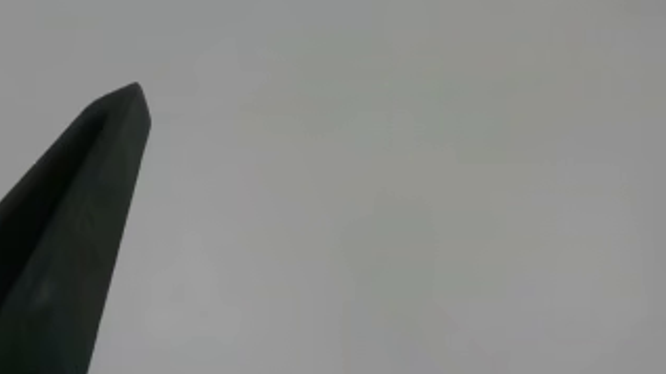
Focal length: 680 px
The surface at (515,288) from the surface at (461,154), distance (inches)? Roughly is fine. Tell me briefly.
Somewhere around 3 in.
How far off is the surface at (173,32) from whoever took this picture (inches)? Roughly is fine. Tell me briefly.
15 in.
Estimate how far from the lens the surface at (311,198) is. Answer in inches. Roughly is fine. Tell me briefly.
Estimated at 12 in.
How far away from the viewer does the surface at (461,154) sit (inches)? Roughly is fine. Tell me briefly.
Around 12 in.
Tell me the distance from the viewpoint to the surface at (53,95). Answer in inches. Roughly is fine. Tell me briefly.
About 14 in from the camera.
Tell me the distance from the viewpoint to the surface at (515,288). Answer in inches. Roughly is fine. Answer in a sentence.
The surface at (515,288) sits about 10 in away.
